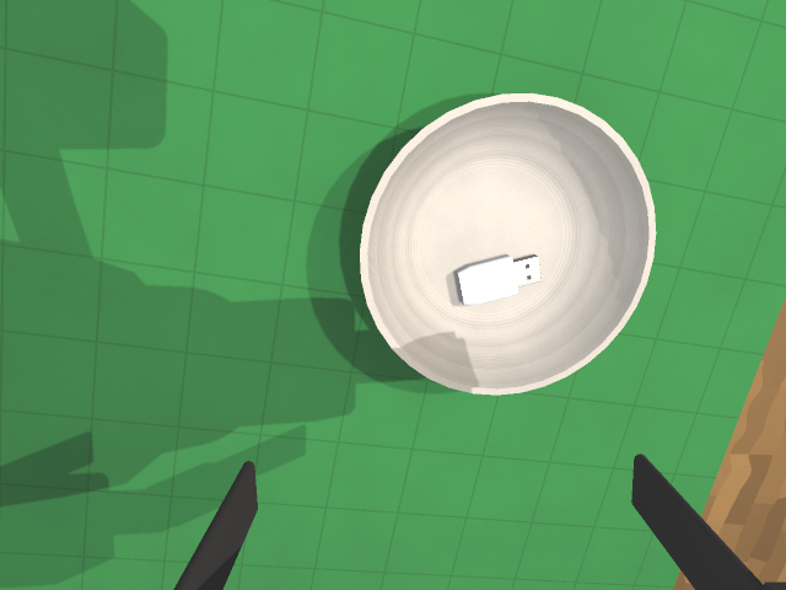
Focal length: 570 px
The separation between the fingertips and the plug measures 122 mm.
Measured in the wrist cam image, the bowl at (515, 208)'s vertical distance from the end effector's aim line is 66 mm up.
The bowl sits 249 mm from the camera.
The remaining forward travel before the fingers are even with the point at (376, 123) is 109 mm.
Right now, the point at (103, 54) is 196 mm from the gripper tips.
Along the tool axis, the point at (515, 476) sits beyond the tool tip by 138 mm.
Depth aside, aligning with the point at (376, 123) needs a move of 21 mm left and 101 mm up.
